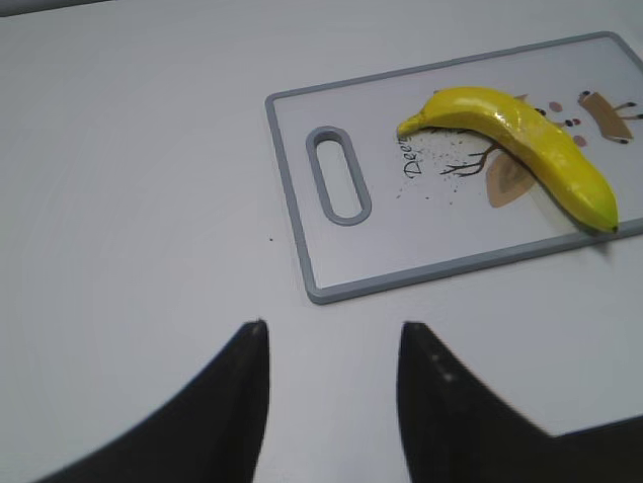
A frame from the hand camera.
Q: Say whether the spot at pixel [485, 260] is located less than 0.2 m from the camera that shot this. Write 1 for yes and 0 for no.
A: 0
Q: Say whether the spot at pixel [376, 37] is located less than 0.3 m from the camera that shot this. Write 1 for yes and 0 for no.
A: 0
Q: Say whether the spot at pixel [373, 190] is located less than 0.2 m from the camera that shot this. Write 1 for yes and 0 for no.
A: 0
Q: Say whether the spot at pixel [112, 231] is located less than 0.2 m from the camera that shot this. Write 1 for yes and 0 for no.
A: 0
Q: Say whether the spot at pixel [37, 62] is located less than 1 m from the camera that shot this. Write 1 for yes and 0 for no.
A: 1
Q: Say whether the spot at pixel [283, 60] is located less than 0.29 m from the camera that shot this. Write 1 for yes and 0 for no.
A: 0
